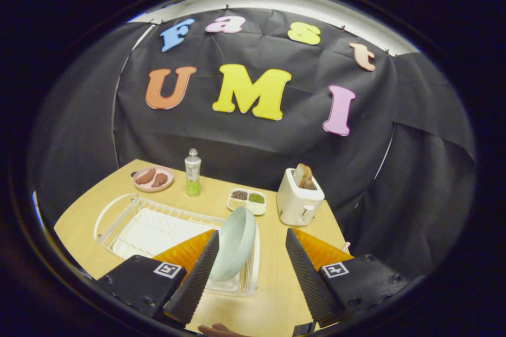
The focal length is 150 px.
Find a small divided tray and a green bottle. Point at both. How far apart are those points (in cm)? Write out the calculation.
Small divided tray: at (243, 198), depth ≈ 63.3 cm
Green bottle: at (193, 160), depth ≈ 53.3 cm
Gap across the image ≈ 25.4 cm
Depth gap = 63.3 − 53.3 = 10.0 cm
Distance = √(gap across the image² + depth gap²) = √(25.4² + 10.0²) = 27.3 cm
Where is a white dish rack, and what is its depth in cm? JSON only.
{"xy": [151, 226], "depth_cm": 37.1}
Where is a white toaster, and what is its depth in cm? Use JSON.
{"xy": [299, 200], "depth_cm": 49.5}
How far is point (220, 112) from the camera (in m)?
0.667
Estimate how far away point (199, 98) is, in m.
0.629
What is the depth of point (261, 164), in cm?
78.8
